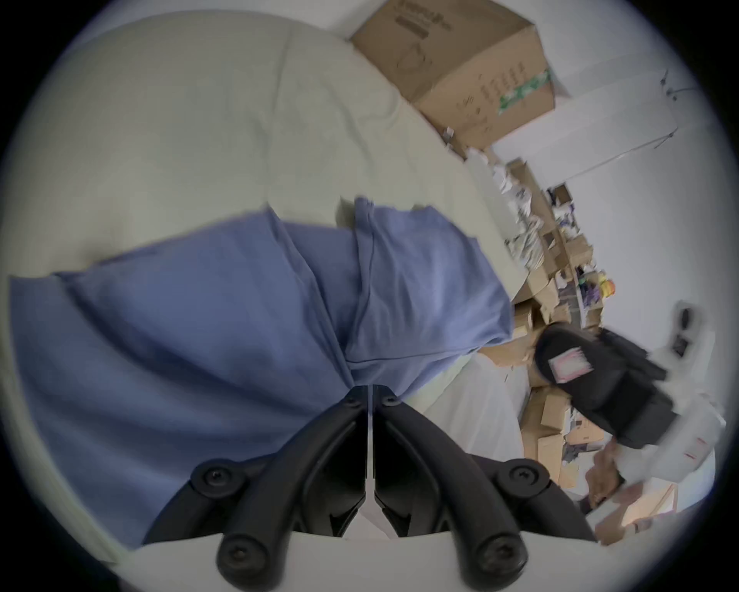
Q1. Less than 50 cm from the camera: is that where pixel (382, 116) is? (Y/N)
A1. Y

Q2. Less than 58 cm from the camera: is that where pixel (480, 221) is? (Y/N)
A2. Y

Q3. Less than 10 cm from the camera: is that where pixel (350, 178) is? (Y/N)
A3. N

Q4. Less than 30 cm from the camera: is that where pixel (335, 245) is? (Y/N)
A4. Y

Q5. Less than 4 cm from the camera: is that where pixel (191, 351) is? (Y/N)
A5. N

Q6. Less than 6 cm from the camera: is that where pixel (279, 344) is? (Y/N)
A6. N

